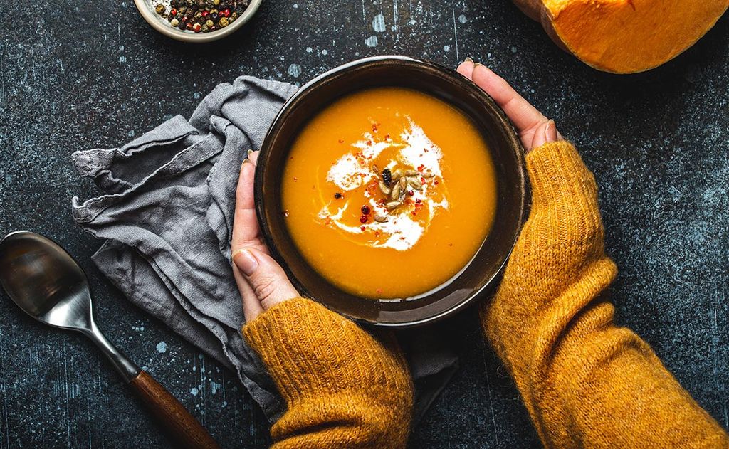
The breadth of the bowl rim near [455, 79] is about 16.8 centimetres.
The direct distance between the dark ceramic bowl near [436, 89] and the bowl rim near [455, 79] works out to 1.8 centimetres.
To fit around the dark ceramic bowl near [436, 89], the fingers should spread 16.9 centimetres.
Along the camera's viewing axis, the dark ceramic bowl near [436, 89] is 61.4 centimetres out.
